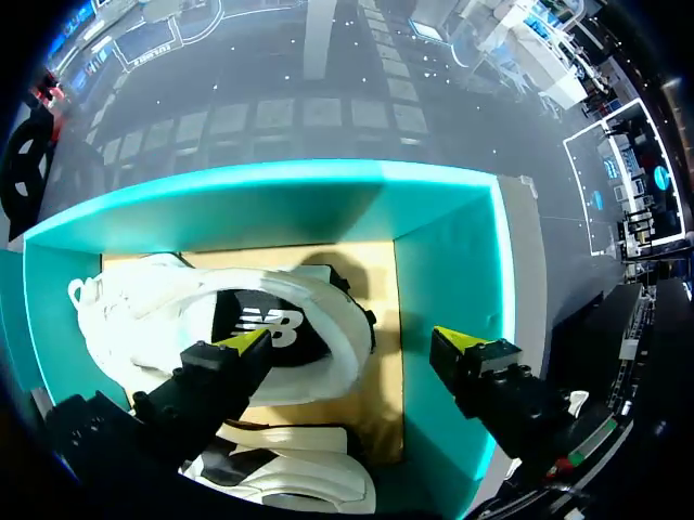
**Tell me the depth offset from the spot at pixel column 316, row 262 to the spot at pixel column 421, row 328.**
Roughly -3.2 cm.

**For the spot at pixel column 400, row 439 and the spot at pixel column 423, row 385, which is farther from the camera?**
The spot at pixel column 400, row 439 is farther.

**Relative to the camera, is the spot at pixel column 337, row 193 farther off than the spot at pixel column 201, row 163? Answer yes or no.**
No

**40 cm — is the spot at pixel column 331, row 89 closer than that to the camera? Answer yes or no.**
Yes

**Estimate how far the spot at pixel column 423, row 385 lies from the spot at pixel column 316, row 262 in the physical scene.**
Best guess: 14.5 cm.

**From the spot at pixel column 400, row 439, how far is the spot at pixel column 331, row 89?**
Around 43.7 cm, point to point.

